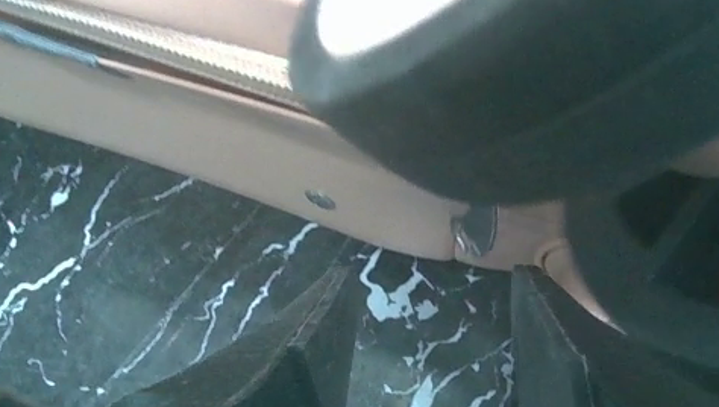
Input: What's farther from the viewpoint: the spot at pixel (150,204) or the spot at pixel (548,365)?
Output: the spot at pixel (150,204)
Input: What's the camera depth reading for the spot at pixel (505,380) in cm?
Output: roughly 21.4cm
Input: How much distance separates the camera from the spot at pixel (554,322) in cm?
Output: roughly 10.2cm
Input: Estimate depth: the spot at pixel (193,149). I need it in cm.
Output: roughly 20.7cm
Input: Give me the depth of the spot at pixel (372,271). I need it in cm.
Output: roughly 23.8cm
